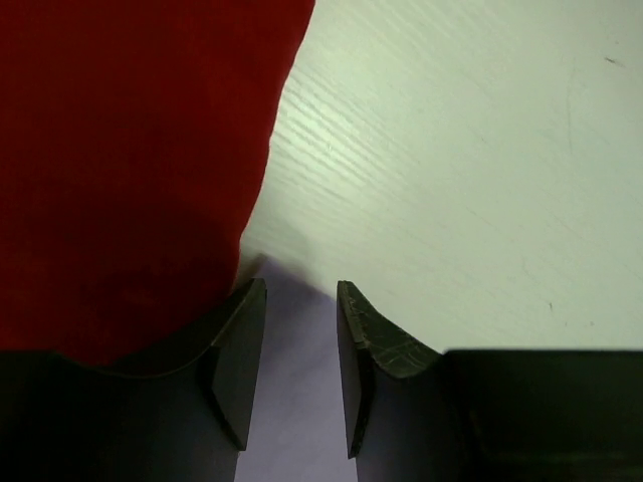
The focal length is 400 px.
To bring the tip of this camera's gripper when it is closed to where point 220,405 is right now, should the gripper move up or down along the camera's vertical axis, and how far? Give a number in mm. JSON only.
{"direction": "down", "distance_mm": 19}

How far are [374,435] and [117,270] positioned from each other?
99 mm

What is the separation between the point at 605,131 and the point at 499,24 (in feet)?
0.27

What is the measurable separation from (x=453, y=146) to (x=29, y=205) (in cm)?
16.4

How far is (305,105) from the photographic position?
6.08 inches

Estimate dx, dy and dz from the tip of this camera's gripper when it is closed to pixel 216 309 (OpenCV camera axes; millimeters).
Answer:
(-22, 1, -39)

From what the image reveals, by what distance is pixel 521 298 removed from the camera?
8.39 inches

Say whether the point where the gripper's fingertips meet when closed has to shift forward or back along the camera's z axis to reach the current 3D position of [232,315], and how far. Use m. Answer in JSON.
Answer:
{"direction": "back", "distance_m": 0.044}

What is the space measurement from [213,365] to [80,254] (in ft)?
0.23

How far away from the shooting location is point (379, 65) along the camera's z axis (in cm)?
15.9

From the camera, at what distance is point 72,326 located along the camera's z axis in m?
0.13

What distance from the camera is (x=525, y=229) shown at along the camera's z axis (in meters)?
0.20

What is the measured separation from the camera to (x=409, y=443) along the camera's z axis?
5.5 centimetres

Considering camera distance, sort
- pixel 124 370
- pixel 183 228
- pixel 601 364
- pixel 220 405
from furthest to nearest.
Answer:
pixel 183 228, pixel 220 405, pixel 124 370, pixel 601 364

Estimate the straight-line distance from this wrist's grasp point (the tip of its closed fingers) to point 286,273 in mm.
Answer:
22

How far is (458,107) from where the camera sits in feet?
0.57

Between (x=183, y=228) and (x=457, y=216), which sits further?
(x=457, y=216)

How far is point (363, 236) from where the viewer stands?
0.580ft

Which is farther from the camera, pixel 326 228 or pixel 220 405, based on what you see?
pixel 326 228

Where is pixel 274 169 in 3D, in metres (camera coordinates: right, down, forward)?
(-0.016, -0.030, 0.157)

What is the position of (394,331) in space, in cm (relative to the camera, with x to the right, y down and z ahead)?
(1.9, 2.1, 9.3)

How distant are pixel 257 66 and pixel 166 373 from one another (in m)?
0.10

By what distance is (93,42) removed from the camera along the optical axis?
11.3 cm

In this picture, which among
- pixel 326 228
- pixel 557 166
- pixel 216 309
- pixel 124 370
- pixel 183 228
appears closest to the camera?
pixel 124 370

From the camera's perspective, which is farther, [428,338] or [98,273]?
[428,338]

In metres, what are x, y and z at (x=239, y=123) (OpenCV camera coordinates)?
(-0.025, -0.041, 0.132)

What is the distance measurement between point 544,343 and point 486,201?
0.324ft
